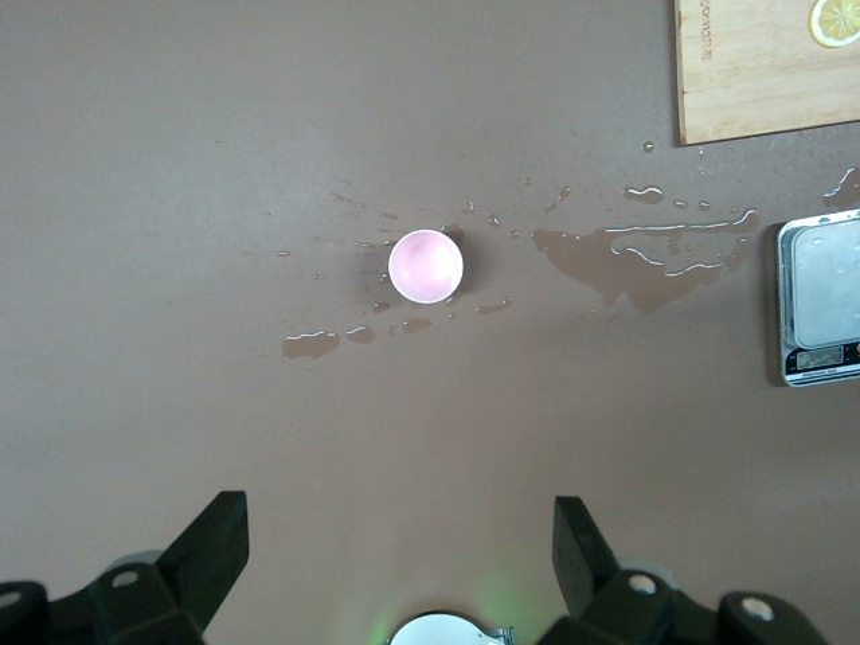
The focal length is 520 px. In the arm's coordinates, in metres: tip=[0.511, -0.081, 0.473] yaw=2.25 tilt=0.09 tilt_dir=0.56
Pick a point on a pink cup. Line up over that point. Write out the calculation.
Pink cup: at (425, 262)
Going straight down, the gripper lands at: (430, 310)
Offset right in the image ≈ -0.004 m
Offset up in the image ≈ 0.060 m
Image right, in the arm's axes = (cos(yaw), sin(yaw)) = (cos(2.25), sin(2.25)) = (-0.628, 0.778)
Image up, in the arm's axes = (-sin(yaw), cos(yaw)) = (-0.778, -0.628)
Move = offset right * image right + offset up * image up = -0.004 * (-0.628, 0.778) + 0.060 * (-0.778, -0.628) = (-0.044, -0.041) m
Target = tip + move = (0.511, -0.081) + (-0.044, -0.041) = (0.467, -0.122) m
Distance to move = sqrt((-0.044)^2 + (-0.041)^2) = 0.060 m
Lined up to begin with (within 0.02 m)? 0.060 >= 0.02, so no
